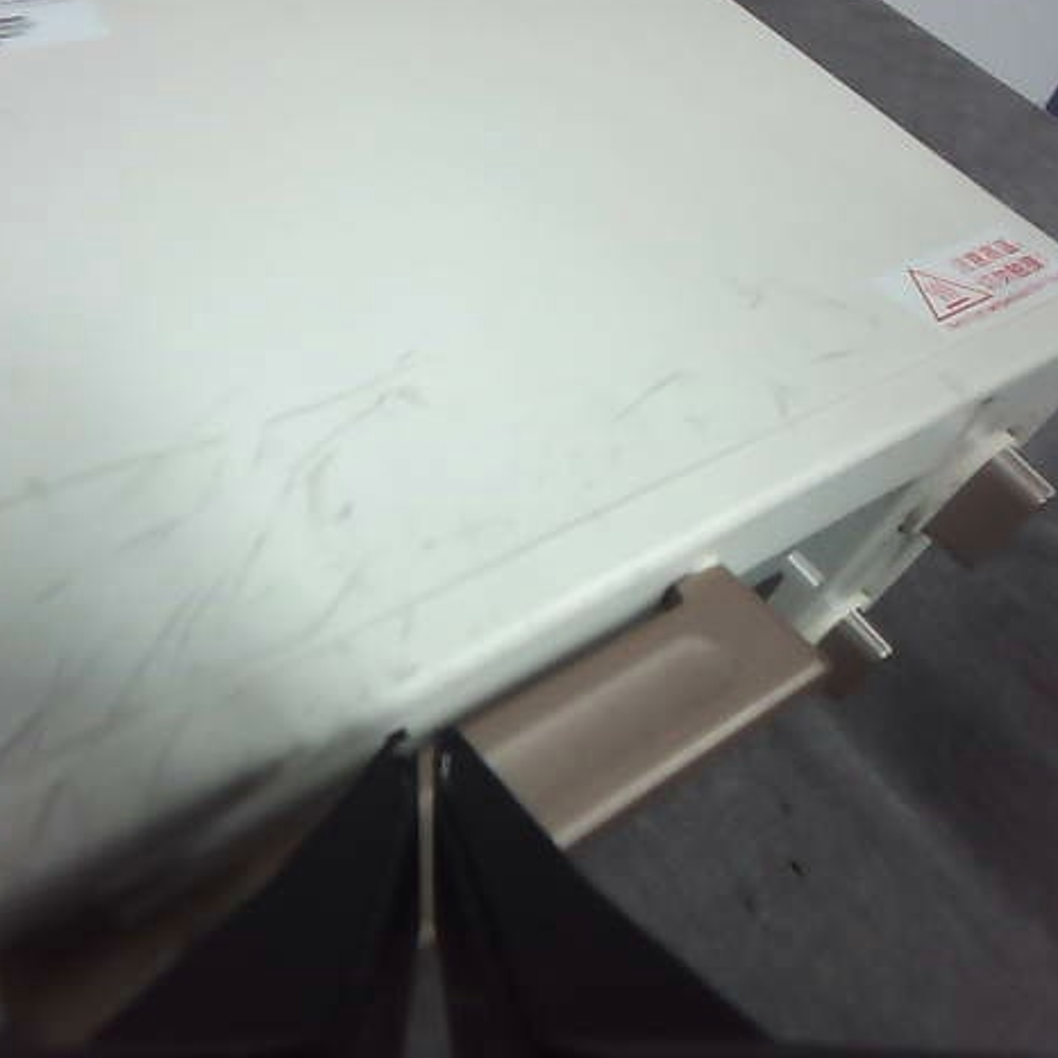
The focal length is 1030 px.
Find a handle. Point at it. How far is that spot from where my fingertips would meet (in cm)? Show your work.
Where the fingertips would meet: pixel (427, 722), depth ≈ 13.3 cm
Handle: pixel (648, 718), depth ≈ 16.9 cm
Forward = object depth − fingertip depth = 16.9 − 13.3 = 3.6 cm
Right of the fingertips ≈ 3.6 cm
Down from the fingertips ≈ 0.7 cm
Straight-line distance = √(forward² + right² + down²) = √(3.6² + 3.6² + 0.7²) = 5.1 cm
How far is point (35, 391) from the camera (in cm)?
16.8
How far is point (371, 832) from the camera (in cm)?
9.3
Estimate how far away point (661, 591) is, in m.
0.183
